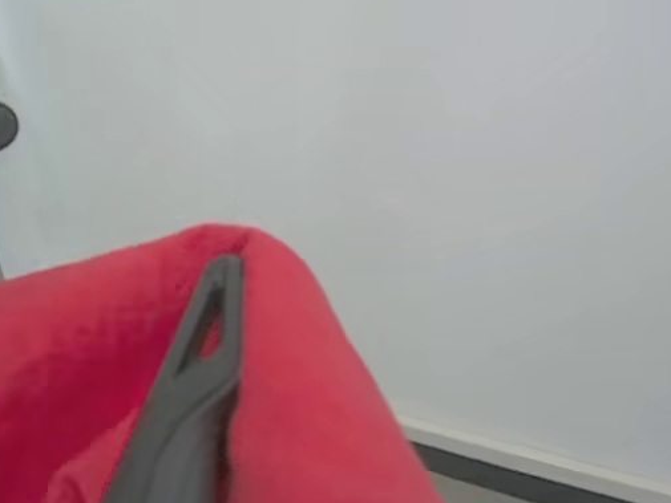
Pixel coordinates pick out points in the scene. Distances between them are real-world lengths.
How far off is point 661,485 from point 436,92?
0.461 m

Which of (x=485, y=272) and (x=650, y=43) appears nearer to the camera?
(x=650, y=43)

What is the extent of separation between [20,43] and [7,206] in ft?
0.870

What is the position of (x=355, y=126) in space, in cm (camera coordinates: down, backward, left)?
(-13.3, -69.3, -1.9)

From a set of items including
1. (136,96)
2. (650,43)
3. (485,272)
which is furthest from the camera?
(136,96)

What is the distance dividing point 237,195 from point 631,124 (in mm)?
440

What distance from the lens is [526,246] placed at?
26.13 inches

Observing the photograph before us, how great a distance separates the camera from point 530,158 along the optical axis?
2.050ft

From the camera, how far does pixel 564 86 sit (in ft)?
1.924

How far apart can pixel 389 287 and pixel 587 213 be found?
22.9 centimetres

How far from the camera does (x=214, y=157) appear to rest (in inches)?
31.37

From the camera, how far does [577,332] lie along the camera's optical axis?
678 mm

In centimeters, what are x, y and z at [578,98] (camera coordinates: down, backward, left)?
(-13.3, -58.7, -20.9)

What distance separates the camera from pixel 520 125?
617 millimetres

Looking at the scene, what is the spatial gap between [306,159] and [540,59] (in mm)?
268

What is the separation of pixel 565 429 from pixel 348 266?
0.956 ft

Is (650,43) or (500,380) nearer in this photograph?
(650,43)

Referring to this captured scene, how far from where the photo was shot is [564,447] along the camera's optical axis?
2.435ft

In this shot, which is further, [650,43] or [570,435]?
[570,435]

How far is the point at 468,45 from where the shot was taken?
60.7 cm

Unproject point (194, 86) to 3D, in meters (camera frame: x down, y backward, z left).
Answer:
(-0.200, -0.768, 0.171)

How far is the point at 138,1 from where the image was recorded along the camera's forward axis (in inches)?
29.67

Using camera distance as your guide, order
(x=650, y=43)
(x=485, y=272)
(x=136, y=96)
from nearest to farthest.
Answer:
1. (x=650, y=43)
2. (x=485, y=272)
3. (x=136, y=96)
